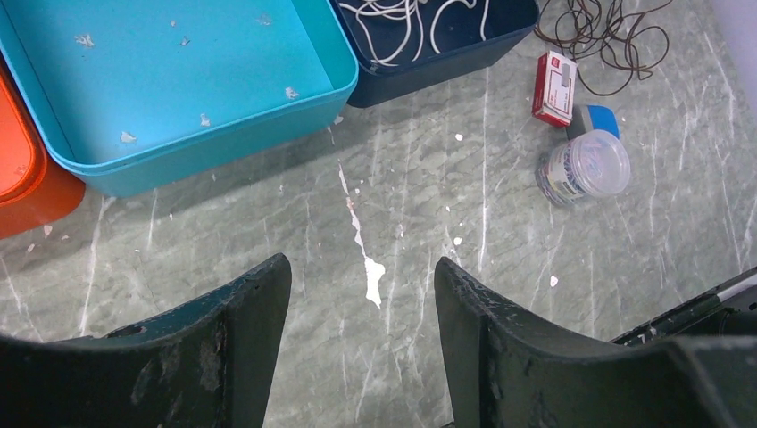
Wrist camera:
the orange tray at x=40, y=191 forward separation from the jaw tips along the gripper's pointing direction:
5.5 cm
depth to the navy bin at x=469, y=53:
30.8 cm
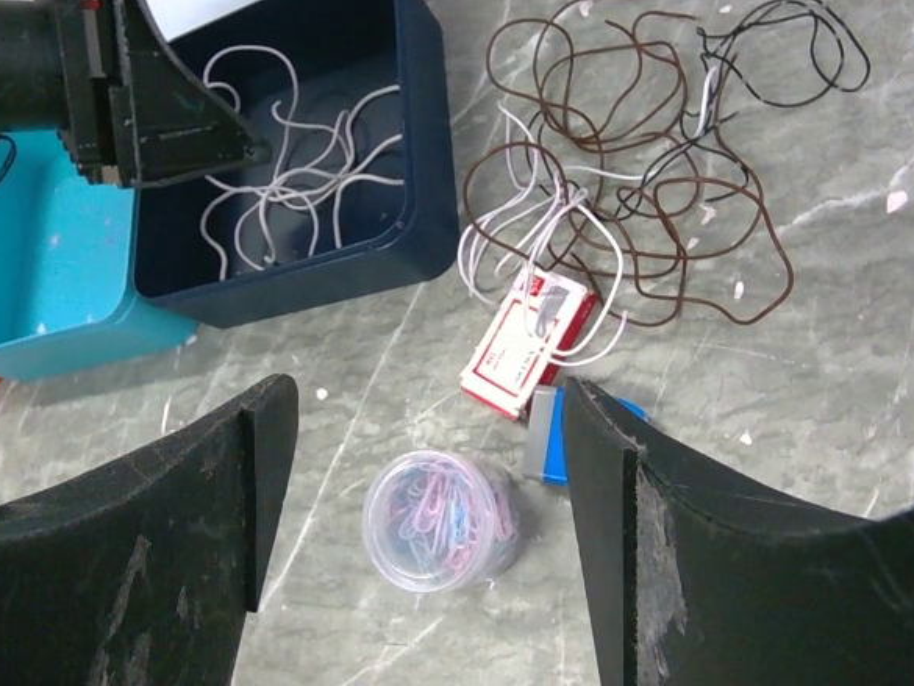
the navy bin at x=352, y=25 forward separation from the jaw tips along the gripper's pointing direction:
34.1 cm
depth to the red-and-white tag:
32.8 cm
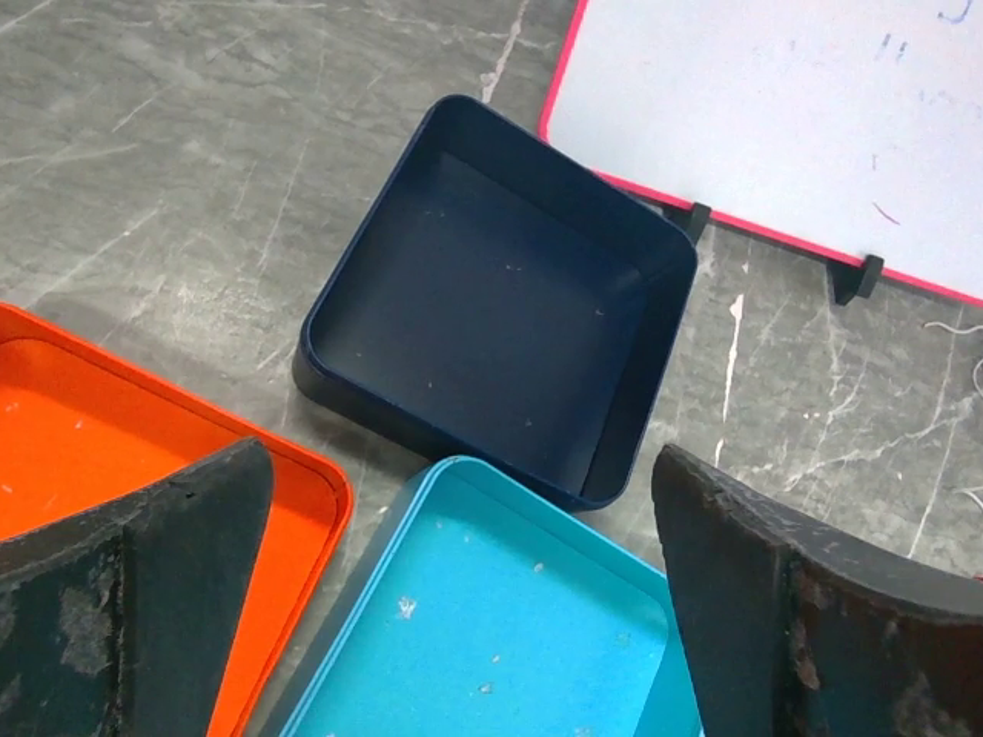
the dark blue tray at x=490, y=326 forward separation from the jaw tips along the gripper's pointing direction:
19.7 cm
